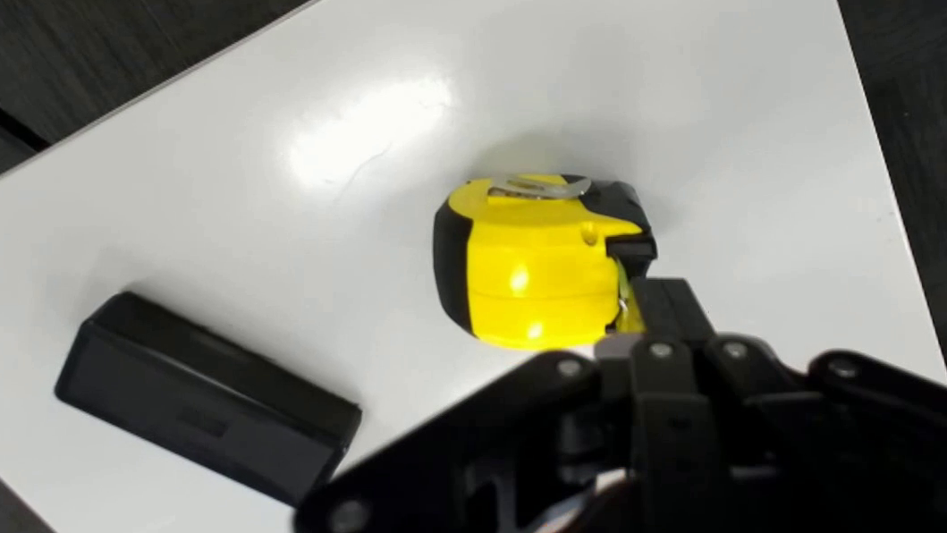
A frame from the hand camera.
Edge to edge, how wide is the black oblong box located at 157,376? Close to 5.3 cm.
